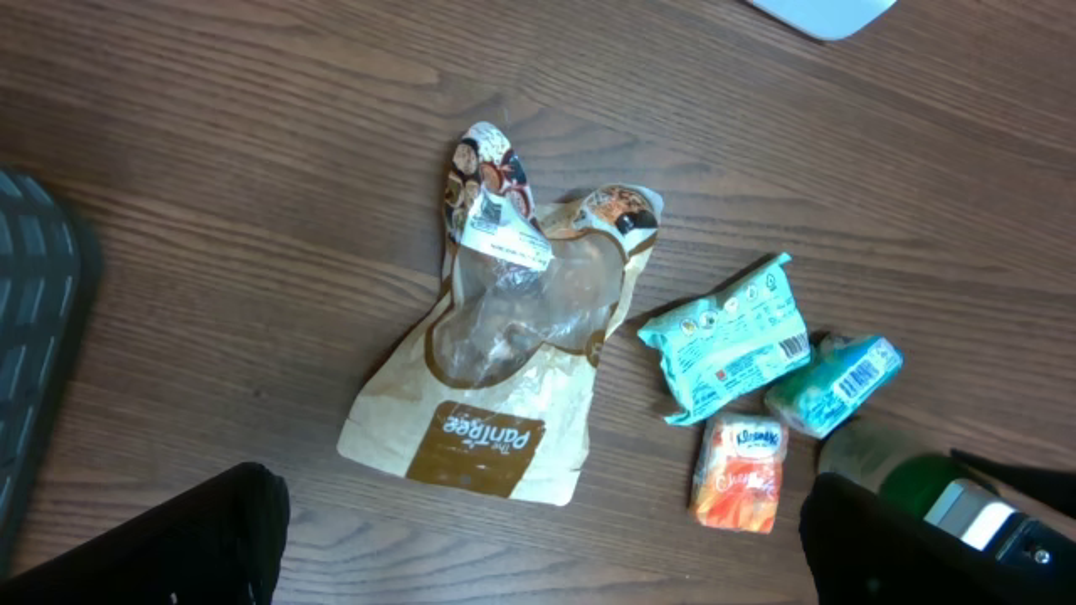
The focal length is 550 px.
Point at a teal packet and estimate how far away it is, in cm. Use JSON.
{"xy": [730, 338], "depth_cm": 35.2}
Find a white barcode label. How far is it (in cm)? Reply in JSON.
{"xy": [794, 345], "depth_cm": 36.2}
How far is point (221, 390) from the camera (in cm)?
32.6
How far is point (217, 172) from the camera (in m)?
0.32
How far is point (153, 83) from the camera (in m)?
0.31
